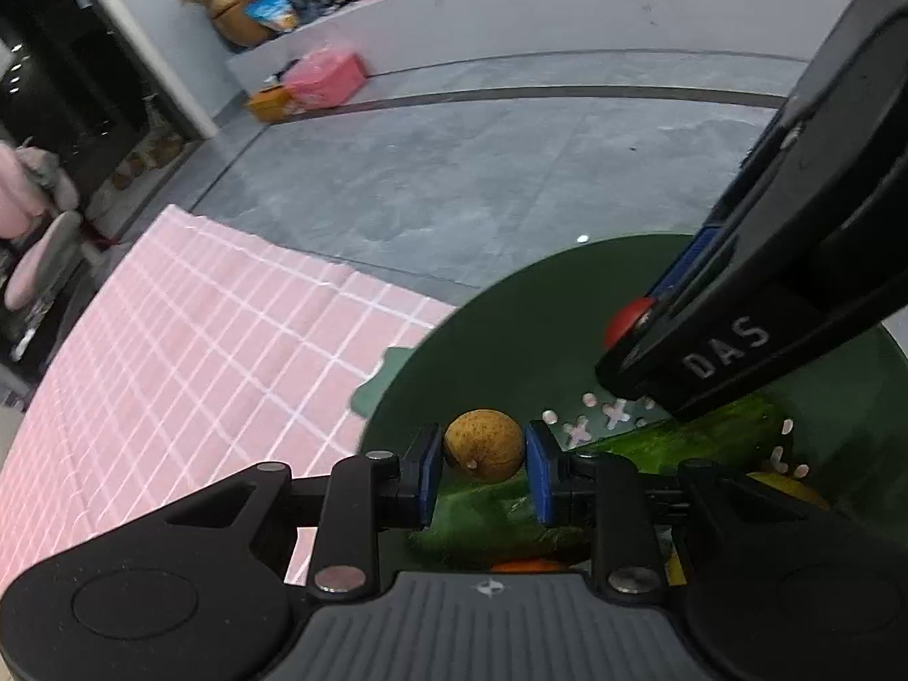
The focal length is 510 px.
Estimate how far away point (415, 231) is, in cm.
112.3
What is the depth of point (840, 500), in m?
0.14
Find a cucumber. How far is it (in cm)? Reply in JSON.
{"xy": [709, 432], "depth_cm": 17.2}
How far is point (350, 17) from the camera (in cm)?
164.9
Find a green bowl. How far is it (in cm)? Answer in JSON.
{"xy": [876, 424], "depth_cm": 12.3}
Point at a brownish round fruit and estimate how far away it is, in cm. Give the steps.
Position in the image: (484, 446)
Edges: (480, 409), (489, 484)
Apparent size = √((489 - 480)² + (484 - 409)²) = 76 px
True size ≈ 2.3 cm
Depth = focal length · true size / apparent size = 510 · 2.3 / 76 = 15.4 cm
